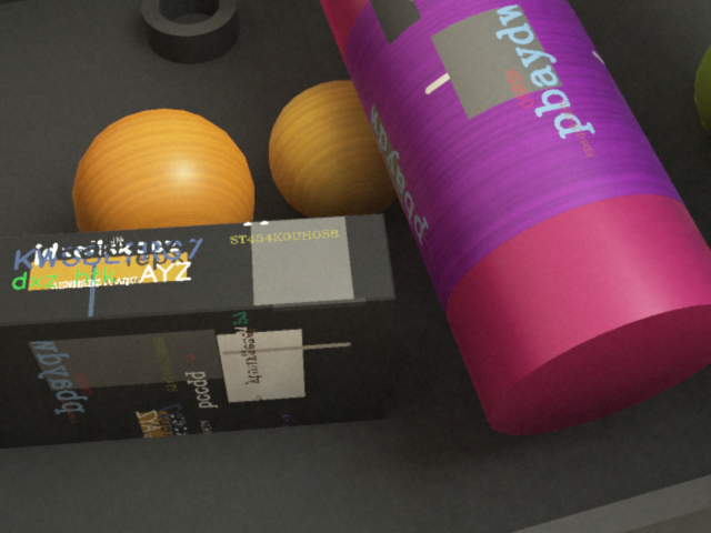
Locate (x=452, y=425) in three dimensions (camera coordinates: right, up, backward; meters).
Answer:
(0.039, -0.064, -0.385)

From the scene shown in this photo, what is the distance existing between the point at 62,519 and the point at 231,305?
0.12 metres

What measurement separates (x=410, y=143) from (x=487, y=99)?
3.2 centimetres

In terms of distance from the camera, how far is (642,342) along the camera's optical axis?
0.29 metres

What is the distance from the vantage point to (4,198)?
0.45 meters

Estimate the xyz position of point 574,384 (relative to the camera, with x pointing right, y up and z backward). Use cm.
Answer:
(7.0, -3.8, -30.6)

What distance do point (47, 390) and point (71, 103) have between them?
0.642 ft

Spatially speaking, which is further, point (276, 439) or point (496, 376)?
point (276, 439)

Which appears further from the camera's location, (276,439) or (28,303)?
(276,439)

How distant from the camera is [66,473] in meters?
0.37

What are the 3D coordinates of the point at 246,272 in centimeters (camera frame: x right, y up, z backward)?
(-3.6, -0.2, -32.0)

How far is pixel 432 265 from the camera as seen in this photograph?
328 millimetres

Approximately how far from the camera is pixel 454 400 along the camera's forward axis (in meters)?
0.39

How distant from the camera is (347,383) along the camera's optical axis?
359 mm

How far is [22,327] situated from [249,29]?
0.27m

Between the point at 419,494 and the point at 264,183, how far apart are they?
0.17m

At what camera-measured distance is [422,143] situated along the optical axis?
326mm

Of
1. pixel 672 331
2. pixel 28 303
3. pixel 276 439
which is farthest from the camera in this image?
pixel 276 439

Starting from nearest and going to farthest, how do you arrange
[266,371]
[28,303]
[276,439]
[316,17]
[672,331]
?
[672,331] → [28,303] → [266,371] → [276,439] → [316,17]

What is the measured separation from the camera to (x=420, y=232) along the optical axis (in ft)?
1.09

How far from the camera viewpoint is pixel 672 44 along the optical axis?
1.714 feet

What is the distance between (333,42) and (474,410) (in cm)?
22.9
